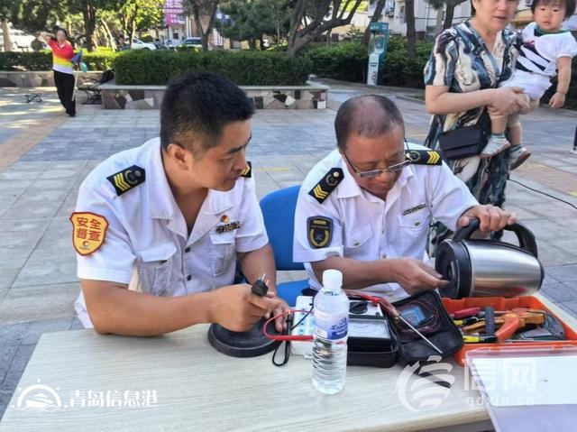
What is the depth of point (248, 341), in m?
1.247
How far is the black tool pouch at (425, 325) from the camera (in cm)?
124.1
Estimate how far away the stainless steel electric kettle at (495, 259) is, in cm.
136.6
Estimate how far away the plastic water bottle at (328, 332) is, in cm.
108.4
